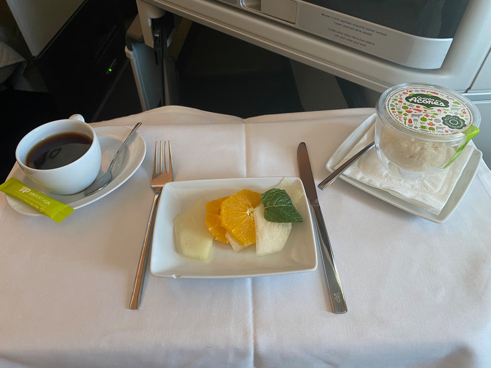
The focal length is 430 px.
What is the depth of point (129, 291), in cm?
40.5
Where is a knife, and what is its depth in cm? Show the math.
Location: (321, 233)
Edge pixels: (299, 145), (340, 312)
Apparent size = sqrt((340 - 299)^2 + (312 - 145)^2) = 172 px
True size: about 17.1 cm
Depth = focal length * true size / apparent size = 430 * 17.1 / 172 = 42.8 cm
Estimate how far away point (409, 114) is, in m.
0.452
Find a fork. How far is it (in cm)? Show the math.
Location: (147, 242)
Edge pixels: (134, 308), (168, 141)
Apparent size = sqrt((168 - 134)^2 + (308 - 141)^2) = 170 px
True size: about 17.8 cm
Depth = focal length * true size / apparent size = 430 * 17.8 / 170 = 45.0 cm
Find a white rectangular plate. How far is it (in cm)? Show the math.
Location: (221, 251)
Edge pixels: (154, 229), (315, 244)
Apparent size = sqrt((315 - 154)^2 + (244 - 229)^2) = 162 px
True size: about 15.5 cm
Depth = focal length * true size / apparent size = 430 * 15.5 / 162 = 41.1 cm
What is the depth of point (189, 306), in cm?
39.4
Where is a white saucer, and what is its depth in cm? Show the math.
Location: (397, 201)
Edge pixels: (333, 153), (462, 196)
Apparent size = sqrt((462 - 333)^2 + (196 - 153)^2) = 136 px
True size: about 14.9 cm
Depth = focal length * true size / apparent size = 430 * 14.9 / 136 = 47.1 cm
